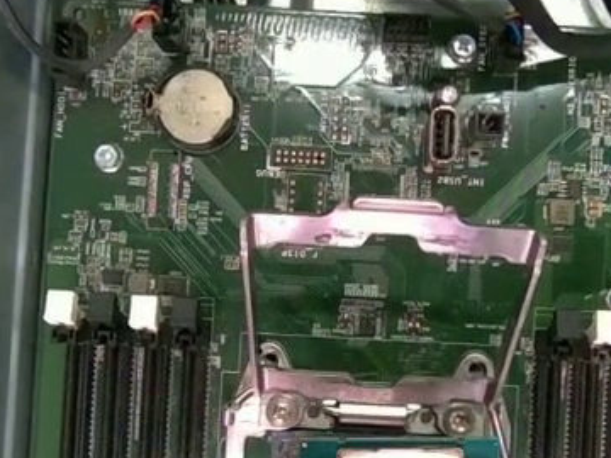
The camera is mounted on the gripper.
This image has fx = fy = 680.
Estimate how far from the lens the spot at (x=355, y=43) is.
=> 18.8 cm
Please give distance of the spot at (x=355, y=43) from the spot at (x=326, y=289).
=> 6.9 cm
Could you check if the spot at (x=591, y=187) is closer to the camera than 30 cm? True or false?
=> true
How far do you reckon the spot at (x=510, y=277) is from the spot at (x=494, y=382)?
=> 2.9 cm
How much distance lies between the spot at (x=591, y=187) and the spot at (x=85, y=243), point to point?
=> 14.0 cm
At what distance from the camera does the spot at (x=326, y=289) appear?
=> 18.4 cm
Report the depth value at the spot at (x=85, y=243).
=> 18.9 cm
